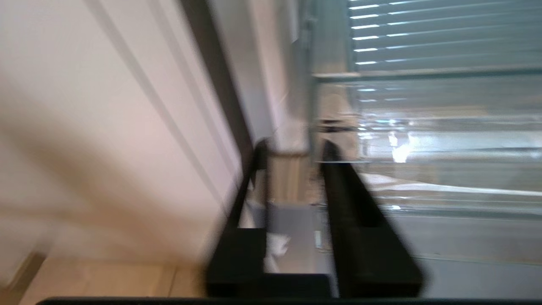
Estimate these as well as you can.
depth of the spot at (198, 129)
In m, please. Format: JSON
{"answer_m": 0.355}
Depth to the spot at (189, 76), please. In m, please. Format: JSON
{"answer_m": 0.288}
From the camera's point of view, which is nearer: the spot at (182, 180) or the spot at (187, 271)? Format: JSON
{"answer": "spot at (182, 180)"}
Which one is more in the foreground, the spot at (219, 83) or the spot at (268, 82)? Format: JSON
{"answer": "spot at (268, 82)"}
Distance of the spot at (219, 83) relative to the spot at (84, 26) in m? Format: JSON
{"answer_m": 0.133}
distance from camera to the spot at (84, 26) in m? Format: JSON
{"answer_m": 0.253}
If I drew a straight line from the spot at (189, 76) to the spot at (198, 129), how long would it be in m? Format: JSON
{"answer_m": 0.084}
